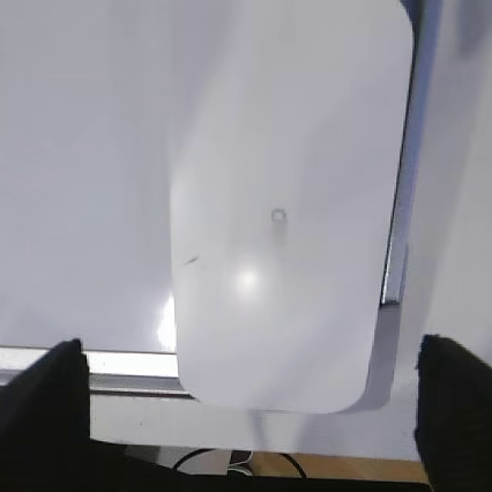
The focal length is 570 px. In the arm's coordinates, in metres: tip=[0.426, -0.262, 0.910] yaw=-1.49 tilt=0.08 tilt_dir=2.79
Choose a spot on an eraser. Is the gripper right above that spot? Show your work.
Eraser: at (288, 208)
Where the gripper would land: (253, 259)
Gap right in the picture ≈ 0.009 m
Gap up in the picture ≈ 0.016 m
Picture right, in the arm's axes = (cos(yaw), sin(yaw)) = (cos(-1.49), sin(-1.49)) = (0.081, -0.997)
Picture up, in the arm's axes = (-sin(yaw), cos(yaw)) = (0.997, 0.081)
Move = gap right · picture right + gap up · picture up = 0.009 · (0.081, -0.997) + 0.016 · (0.997, 0.081) = (0.017, -0.008) m
New position = tip + move = (0.426, -0.262) + (0.017, -0.008) = (0.443, -0.270) m
Length of the move = √(0.017² + (-0.008)²) = 0.019 m
Lined up (within 0.02 m)? 0.019 < 0.02, so yes
